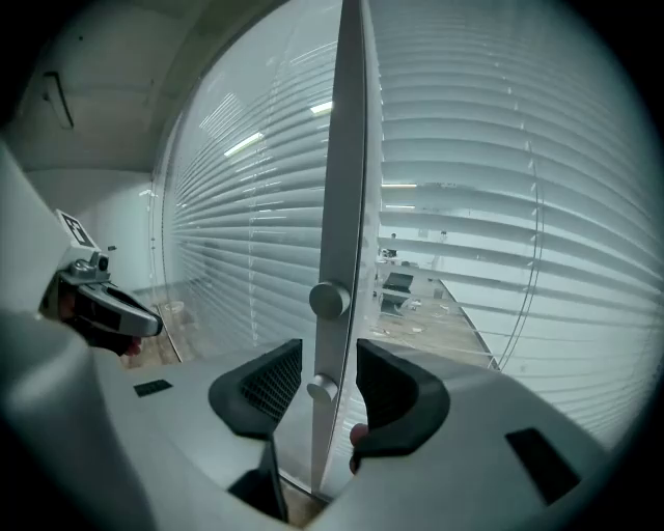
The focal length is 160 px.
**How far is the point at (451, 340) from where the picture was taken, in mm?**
around 133 millimetres

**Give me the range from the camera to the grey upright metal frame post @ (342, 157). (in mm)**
around 119 millimetres

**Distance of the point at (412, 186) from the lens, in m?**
around 0.138 metres

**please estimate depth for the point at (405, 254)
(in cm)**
around 14.8 centimetres

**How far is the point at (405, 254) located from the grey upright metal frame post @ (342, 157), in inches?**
around 4.3 inches

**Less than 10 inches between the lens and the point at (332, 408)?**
yes

